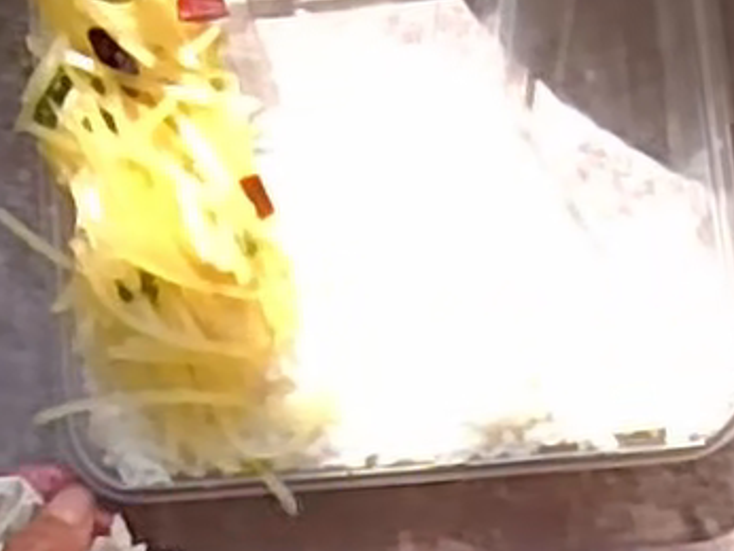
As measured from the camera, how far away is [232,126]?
45.4 centimetres

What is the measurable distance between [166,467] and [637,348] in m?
0.146

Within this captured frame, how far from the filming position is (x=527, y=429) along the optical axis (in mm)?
454

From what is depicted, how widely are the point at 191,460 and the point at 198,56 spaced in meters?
0.123

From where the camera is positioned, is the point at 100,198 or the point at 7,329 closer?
the point at 100,198

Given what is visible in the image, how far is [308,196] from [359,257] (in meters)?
0.026

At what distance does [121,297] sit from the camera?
1.466ft

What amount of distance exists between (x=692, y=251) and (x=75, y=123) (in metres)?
0.191

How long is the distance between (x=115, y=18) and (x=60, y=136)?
4.1 cm

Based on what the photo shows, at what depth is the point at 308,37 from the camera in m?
0.489

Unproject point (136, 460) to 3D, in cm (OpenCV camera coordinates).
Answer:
(-7.0, 5.6, 46.0)

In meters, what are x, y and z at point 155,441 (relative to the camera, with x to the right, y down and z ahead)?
(-0.064, 0.050, 0.459)

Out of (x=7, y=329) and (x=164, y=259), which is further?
(x=7, y=329)

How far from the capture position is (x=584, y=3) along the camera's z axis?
1.578 ft

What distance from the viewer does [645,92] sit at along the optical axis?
481mm

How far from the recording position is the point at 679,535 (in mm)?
477

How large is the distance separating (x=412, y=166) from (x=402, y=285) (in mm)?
39

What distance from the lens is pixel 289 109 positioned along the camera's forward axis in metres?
0.485

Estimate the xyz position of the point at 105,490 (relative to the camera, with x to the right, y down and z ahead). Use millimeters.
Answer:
(-79, 65, 454)

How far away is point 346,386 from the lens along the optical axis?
46.1 centimetres
